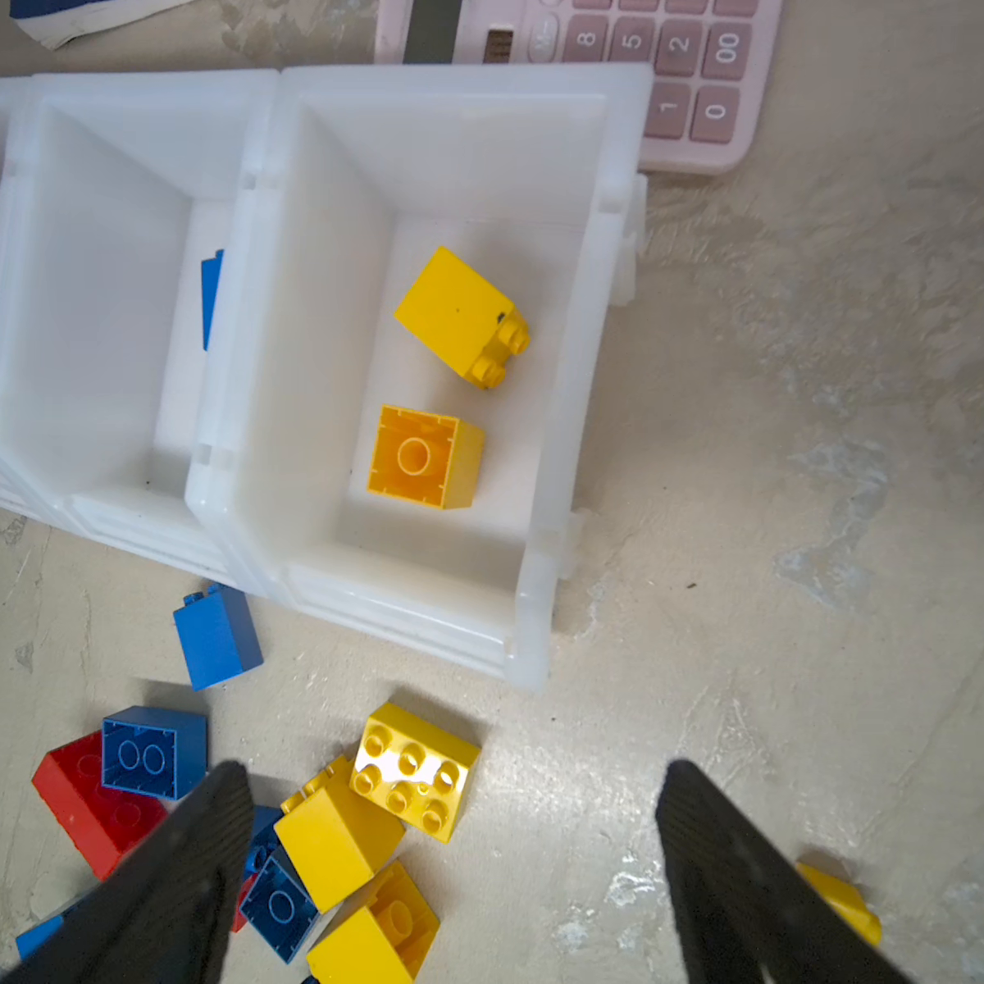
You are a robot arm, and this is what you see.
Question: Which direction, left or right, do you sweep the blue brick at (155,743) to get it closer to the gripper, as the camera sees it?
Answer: Right.

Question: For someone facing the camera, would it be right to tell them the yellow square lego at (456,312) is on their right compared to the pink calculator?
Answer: Yes.

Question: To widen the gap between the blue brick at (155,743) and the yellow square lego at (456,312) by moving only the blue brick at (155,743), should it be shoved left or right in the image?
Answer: Left.

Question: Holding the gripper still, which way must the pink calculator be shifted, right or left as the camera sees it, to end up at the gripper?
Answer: Left.

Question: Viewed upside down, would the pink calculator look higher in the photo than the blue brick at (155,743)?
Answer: No.

